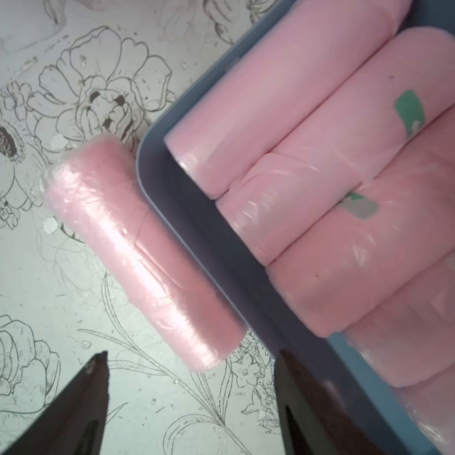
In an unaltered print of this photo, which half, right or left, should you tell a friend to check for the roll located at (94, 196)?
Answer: left
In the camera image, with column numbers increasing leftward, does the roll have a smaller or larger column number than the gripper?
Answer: larger
